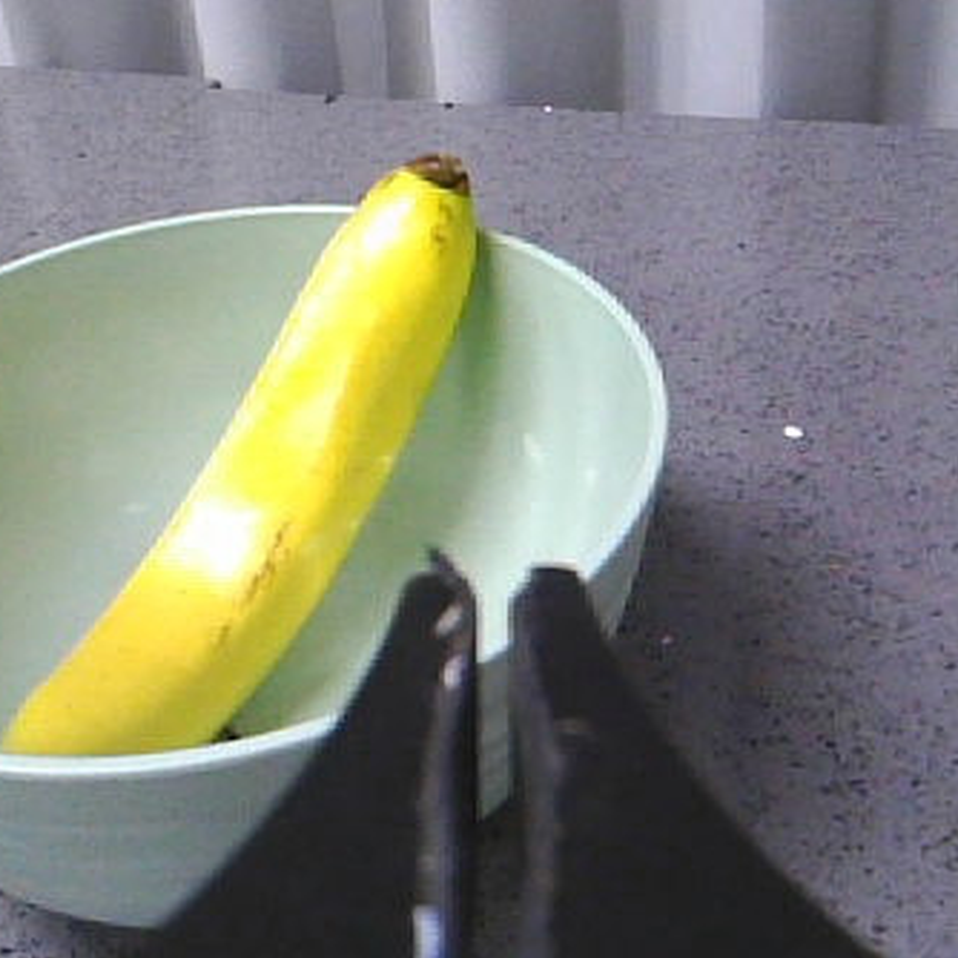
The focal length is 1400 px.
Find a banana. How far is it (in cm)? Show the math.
Location: (253, 546)
Opposite edges: (215, 444), (354, 536)
Size in the image = √((354 - 215)² + (536 - 444)²) = 167 px
True size ≈ 4.1 cm
Distance from the camera = focal length × true size / size in the image = 1400 × 4.1 / 167 = 34.4 cm
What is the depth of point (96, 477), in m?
0.377
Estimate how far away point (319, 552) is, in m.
0.322
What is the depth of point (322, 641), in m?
0.356
